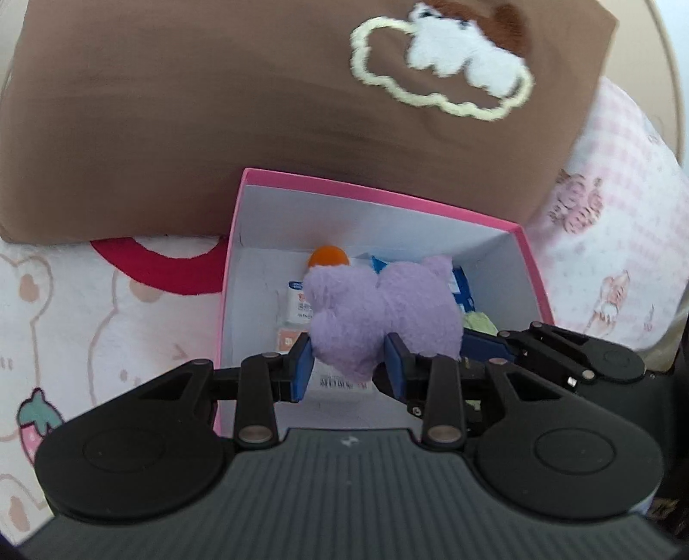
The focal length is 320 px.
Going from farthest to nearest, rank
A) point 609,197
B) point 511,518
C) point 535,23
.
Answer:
point 609,197, point 535,23, point 511,518

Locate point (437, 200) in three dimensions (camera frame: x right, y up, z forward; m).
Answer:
(0.083, 0.061, 0.287)

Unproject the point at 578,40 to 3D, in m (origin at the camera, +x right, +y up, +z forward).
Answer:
(0.218, 0.214, 0.184)

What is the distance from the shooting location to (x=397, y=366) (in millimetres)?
111

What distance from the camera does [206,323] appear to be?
26.5cm

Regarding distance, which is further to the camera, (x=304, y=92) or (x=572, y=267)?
(x=572, y=267)

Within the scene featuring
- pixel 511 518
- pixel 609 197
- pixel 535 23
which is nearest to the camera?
pixel 511 518

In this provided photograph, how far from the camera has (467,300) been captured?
36.0 cm

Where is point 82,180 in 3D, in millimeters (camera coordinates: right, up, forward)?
(-232, 75, 200)

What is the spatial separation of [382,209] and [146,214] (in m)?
0.217

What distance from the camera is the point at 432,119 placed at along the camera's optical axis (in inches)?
9.13

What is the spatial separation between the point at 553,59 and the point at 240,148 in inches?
11.21

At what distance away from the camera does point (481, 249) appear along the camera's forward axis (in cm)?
34.9

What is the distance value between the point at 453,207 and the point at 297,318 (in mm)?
175

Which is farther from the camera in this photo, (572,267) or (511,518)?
(572,267)

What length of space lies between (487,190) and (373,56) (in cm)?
16.6

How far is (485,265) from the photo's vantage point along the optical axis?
1.172 ft

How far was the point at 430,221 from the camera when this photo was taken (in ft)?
0.984

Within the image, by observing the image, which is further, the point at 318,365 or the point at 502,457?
the point at 318,365

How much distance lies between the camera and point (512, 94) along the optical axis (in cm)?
21.8

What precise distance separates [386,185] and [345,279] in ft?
0.447

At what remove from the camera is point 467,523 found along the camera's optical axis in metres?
0.036

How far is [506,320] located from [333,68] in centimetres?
29.7
